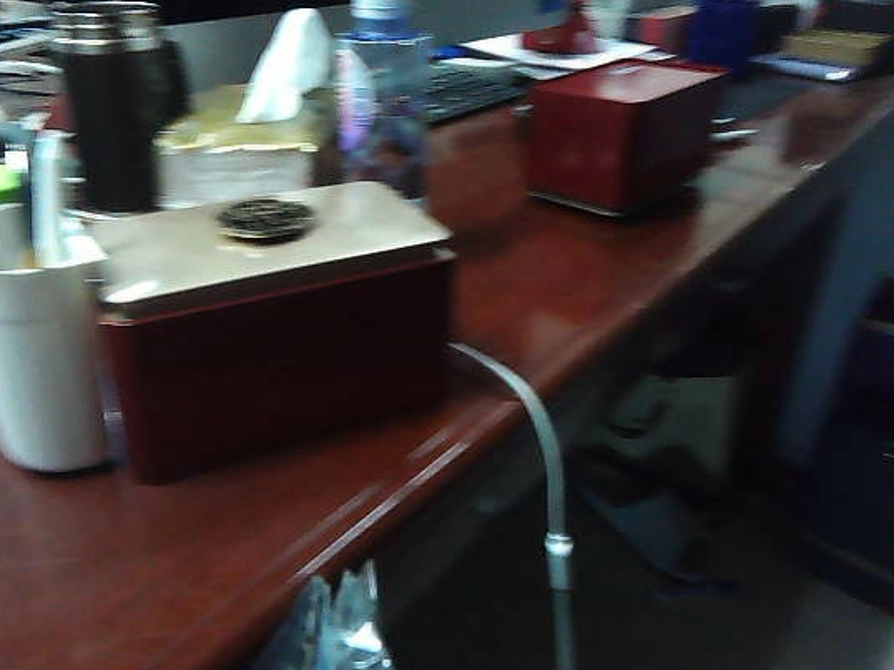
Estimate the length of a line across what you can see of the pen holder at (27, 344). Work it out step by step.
Physical span ~ 12.5 cm
Opposite edges: (3, 205), (84, 467)
Span in pixels = sqrt((84 - 3)**2 + (467 - 205)**2) = 274 px
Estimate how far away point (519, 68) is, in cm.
102.5
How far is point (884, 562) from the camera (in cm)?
114.1
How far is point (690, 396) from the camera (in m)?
1.288
